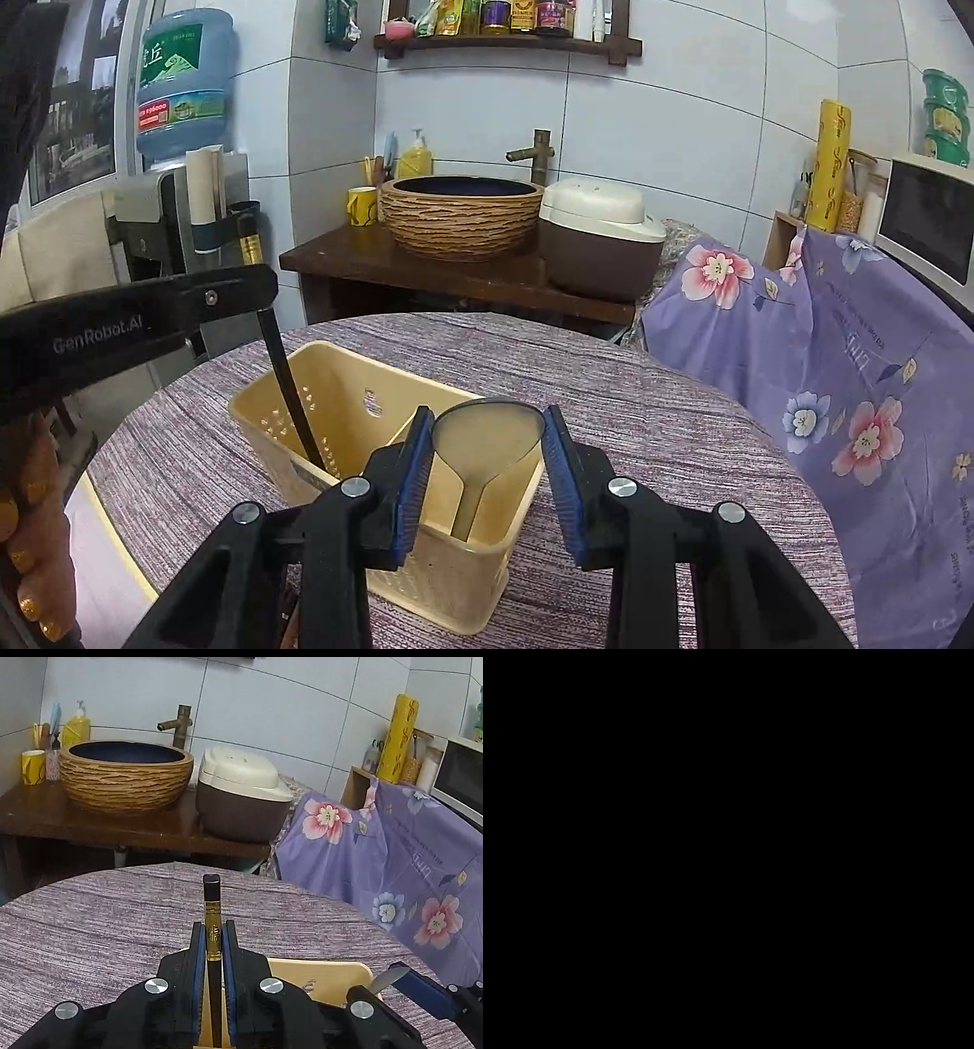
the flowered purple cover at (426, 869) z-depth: 75.3 centimeters.
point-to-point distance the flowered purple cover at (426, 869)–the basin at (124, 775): 86.6 centimeters.
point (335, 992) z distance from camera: 20.3 centimeters.
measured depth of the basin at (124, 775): 59.4 centimeters.
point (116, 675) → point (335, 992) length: 107.3 centimeters.
